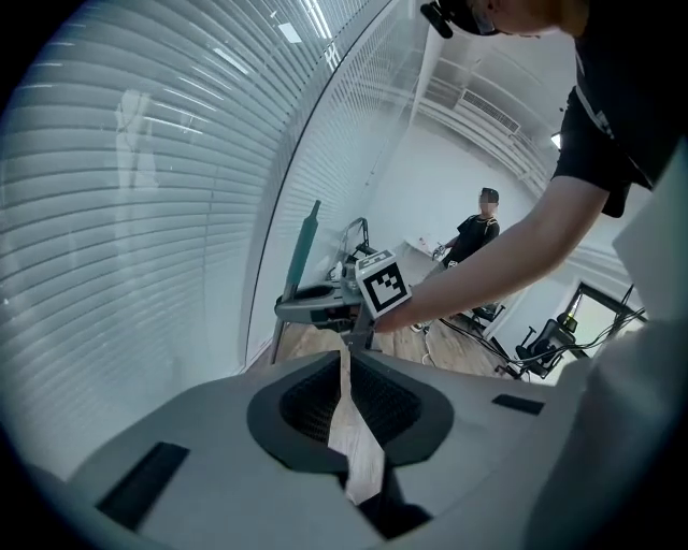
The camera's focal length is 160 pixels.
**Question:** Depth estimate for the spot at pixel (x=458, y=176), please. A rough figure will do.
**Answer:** 206cm

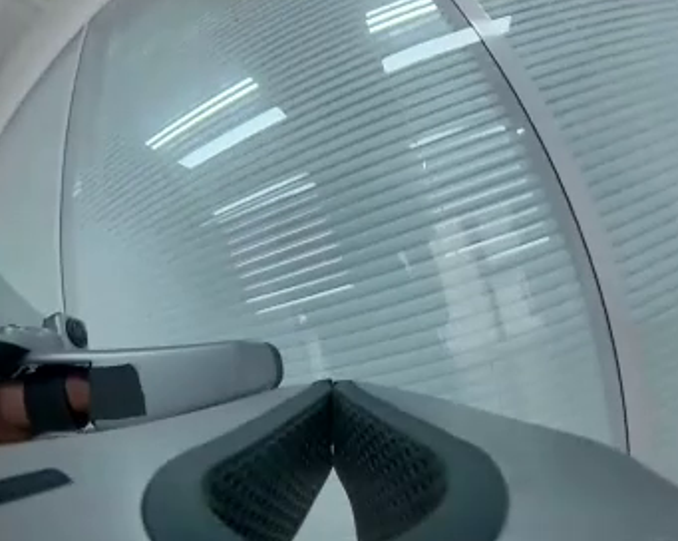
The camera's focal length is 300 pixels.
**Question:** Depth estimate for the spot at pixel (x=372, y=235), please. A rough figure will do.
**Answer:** 42cm

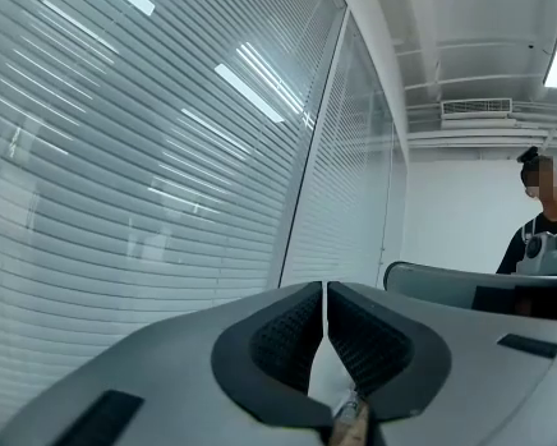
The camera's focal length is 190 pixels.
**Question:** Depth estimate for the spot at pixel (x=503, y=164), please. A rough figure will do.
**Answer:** 142cm

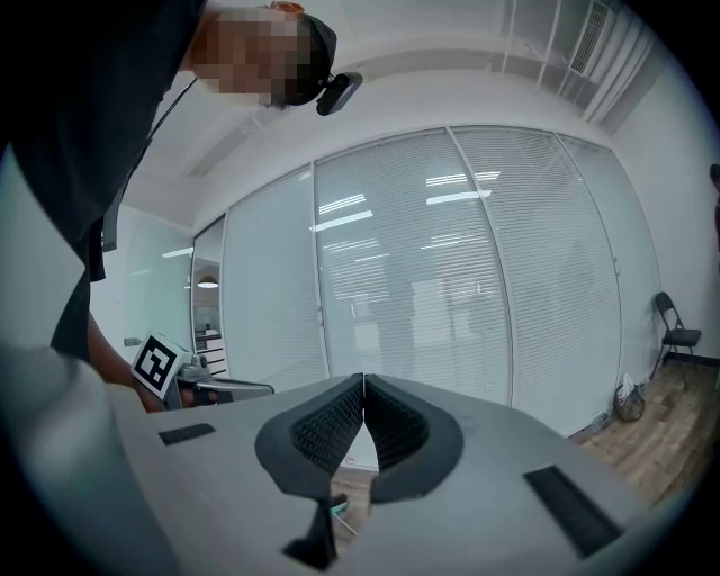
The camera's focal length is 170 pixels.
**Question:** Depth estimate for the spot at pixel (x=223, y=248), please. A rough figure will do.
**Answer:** 139cm

